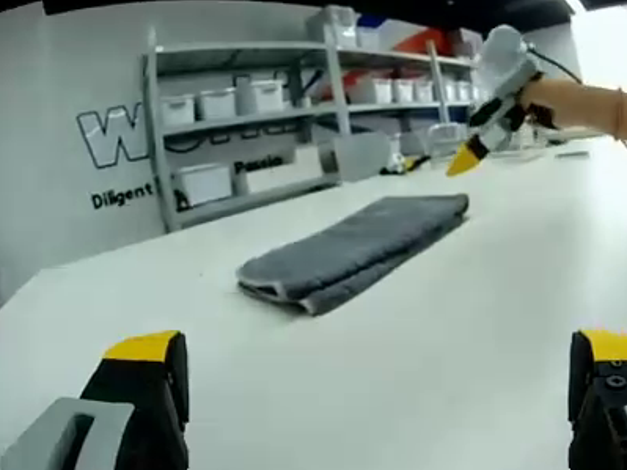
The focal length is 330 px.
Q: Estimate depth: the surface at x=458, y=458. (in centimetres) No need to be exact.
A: Estimated at 12 cm.
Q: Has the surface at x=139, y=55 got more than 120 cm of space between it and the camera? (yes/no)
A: yes
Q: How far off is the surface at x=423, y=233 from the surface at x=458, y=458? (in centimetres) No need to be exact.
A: It's about 33 cm.
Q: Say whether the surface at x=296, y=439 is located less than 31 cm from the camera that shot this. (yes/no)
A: yes
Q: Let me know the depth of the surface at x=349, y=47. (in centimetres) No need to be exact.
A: 266 cm.
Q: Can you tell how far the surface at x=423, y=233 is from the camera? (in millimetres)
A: Looks like 425 mm.
